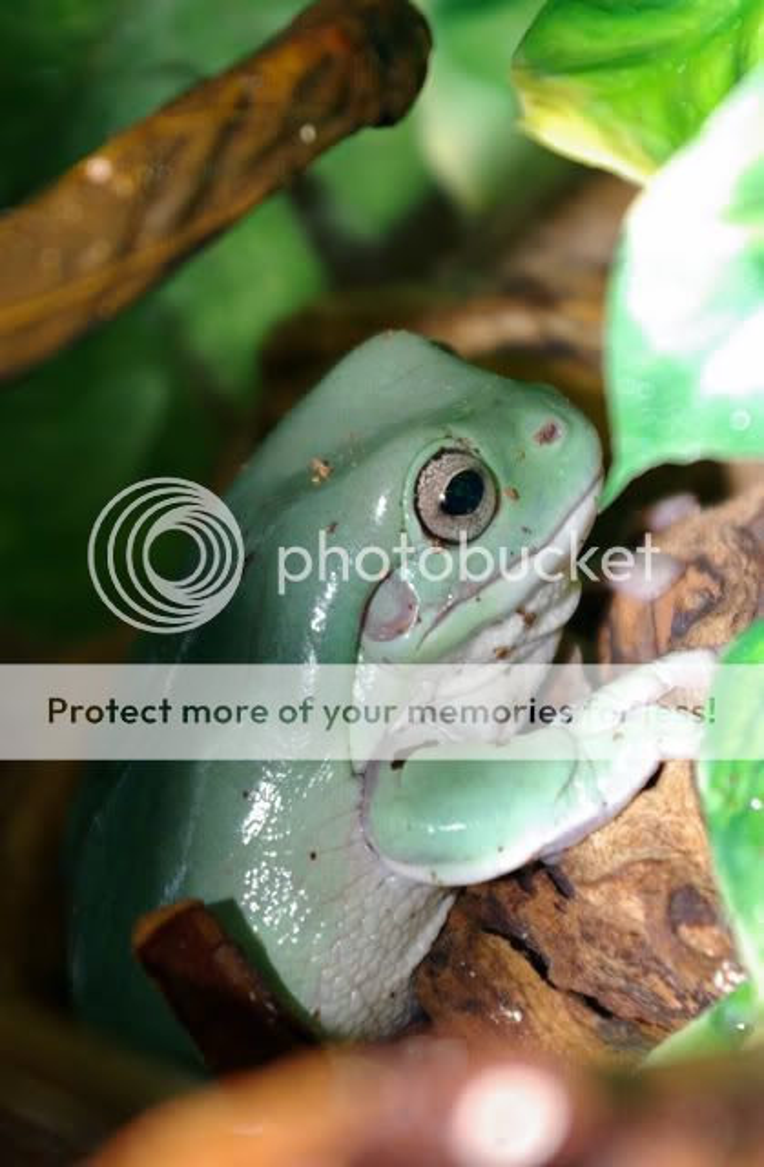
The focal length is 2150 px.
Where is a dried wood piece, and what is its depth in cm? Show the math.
Pixel: (214, 989)
Opposite edges: (152, 912), (272, 1058)
Span in pixels = √((272 - 152)² + (1058 - 912)²) = 189 px
Actual span ≈ 2.2 cm
Depth = focal length × actual span / span in pixels = 2150 × 2.2 / 189 = 25.0 cm
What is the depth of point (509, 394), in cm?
27.2
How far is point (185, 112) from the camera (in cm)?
25.0
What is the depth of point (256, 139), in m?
0.26
